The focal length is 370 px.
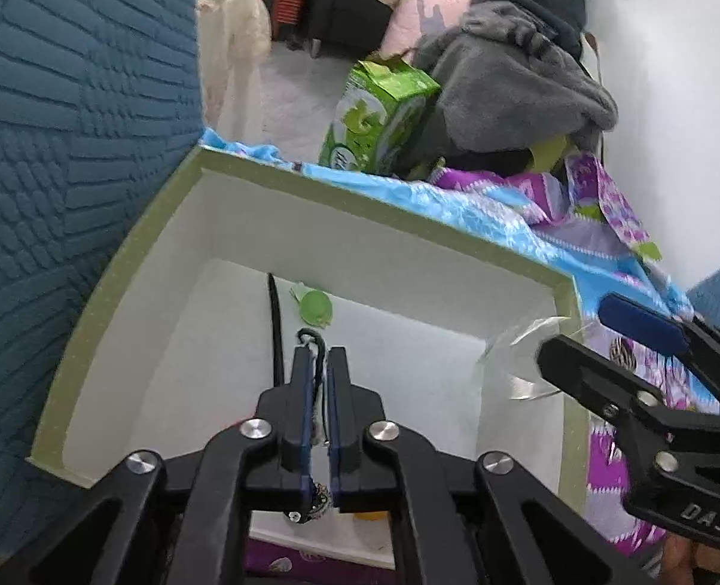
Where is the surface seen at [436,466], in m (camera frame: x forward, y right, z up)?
(0.070, 0.017, -0.036)

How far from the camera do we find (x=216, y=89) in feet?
1.327

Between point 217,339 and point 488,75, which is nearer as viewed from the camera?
point 217,339

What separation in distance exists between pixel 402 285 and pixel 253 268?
109 millimetres

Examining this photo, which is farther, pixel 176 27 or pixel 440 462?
pixel 176 27

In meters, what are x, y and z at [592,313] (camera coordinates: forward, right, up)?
(0.367, 0.274, -0.030)

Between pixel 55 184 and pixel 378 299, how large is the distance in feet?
0.712

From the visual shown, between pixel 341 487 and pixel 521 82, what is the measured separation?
2.177 ft

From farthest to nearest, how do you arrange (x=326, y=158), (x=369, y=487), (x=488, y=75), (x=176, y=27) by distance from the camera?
(x=326, y=158) → (x=488, y=75) → (x=176, y=27) → (x=369, y=487)

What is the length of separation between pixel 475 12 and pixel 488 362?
0.690 m

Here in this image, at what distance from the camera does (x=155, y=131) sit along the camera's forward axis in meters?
0.197

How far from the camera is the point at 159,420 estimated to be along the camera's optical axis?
0.194 m

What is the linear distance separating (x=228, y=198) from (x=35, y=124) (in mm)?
124

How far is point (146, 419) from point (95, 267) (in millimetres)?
100

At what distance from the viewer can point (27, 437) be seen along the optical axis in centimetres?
9.6

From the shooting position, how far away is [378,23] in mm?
1031

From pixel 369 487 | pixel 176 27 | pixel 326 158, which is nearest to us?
pixel 369 487

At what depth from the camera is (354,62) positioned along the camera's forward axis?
4.145ft

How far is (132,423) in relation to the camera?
18.3 cm

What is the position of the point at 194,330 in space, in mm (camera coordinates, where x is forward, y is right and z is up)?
(230, -111, -27)

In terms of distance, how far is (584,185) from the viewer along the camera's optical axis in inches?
22.31

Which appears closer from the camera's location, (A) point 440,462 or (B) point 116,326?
(A) point 440,462

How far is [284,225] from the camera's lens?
21.6cm
